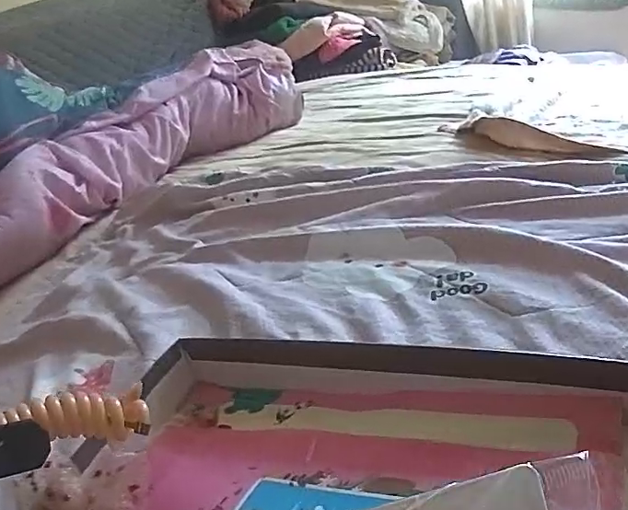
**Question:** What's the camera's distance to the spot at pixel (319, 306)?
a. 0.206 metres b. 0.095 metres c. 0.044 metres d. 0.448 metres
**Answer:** d.

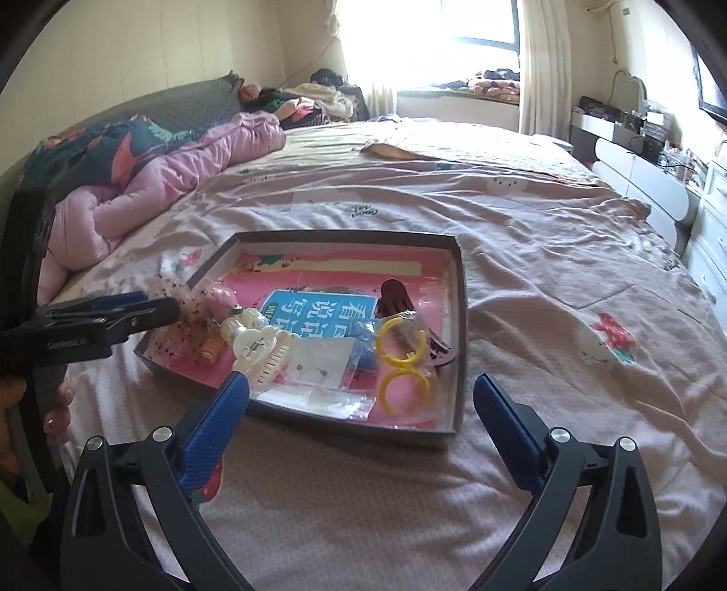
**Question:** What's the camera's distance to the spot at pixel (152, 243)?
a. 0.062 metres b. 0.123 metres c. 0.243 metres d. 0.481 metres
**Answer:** d.

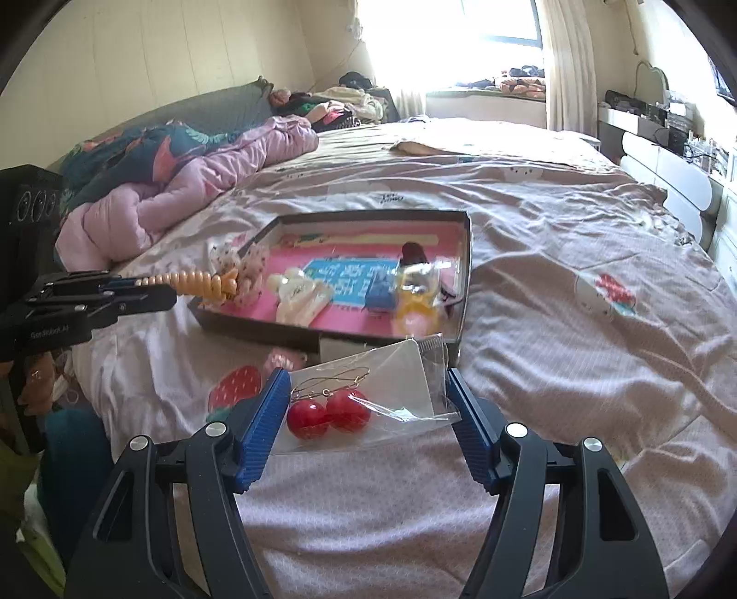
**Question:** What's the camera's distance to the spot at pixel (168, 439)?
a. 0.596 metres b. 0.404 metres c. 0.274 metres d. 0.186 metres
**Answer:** d.

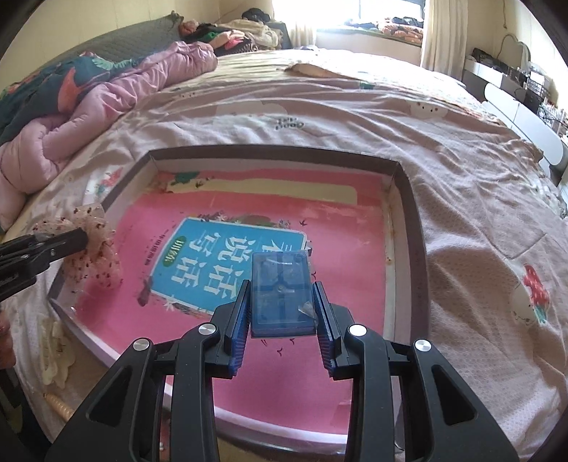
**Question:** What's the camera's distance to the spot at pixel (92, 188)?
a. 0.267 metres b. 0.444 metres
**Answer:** a.

